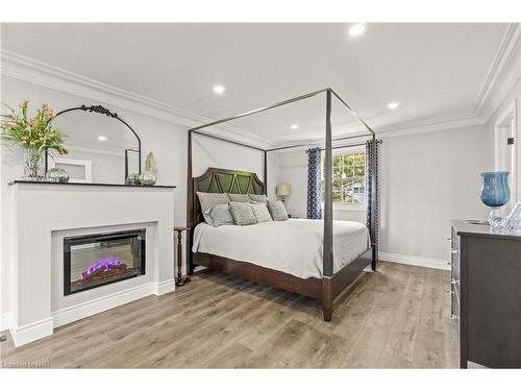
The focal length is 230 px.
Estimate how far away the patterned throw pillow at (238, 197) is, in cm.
422.5
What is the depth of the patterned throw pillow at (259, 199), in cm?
450.8
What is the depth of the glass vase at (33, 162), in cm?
213.0
